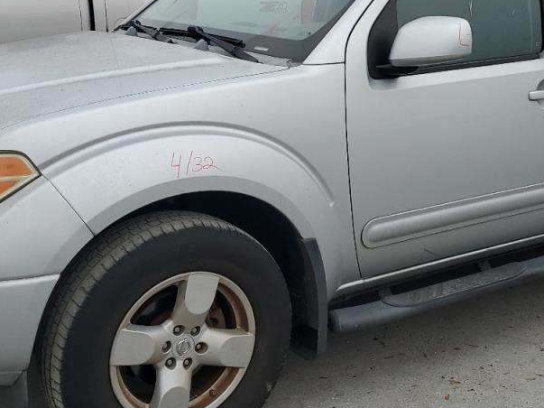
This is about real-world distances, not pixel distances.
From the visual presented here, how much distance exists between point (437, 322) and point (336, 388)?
83 centimetres

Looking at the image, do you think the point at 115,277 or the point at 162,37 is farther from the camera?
the point at 162,37

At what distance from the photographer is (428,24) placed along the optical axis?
3343 millimetres

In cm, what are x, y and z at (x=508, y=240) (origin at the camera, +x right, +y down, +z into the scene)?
(99, 15, 400)

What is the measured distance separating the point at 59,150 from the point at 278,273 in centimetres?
84

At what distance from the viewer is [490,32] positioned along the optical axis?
12.5ft

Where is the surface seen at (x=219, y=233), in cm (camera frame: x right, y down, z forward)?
(-16, 9, 311)

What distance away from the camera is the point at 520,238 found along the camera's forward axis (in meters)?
4.04

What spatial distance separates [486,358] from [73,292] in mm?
1932

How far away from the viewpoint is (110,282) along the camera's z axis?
292 cm

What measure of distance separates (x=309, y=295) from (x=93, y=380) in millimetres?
827

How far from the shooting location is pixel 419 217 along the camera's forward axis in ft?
11.9

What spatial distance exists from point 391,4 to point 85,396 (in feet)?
5.64

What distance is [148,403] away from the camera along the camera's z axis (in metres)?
3.20

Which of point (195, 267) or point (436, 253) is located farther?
point (436, 253)

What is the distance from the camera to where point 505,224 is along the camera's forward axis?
392 centimetres

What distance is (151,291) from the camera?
9.93 ft

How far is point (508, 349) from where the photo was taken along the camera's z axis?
418cm

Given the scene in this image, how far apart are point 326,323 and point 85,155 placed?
1.07 m

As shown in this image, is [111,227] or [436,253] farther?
[436,253]

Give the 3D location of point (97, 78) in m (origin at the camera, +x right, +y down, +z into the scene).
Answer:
(-0.57, -0.42, 3.26)
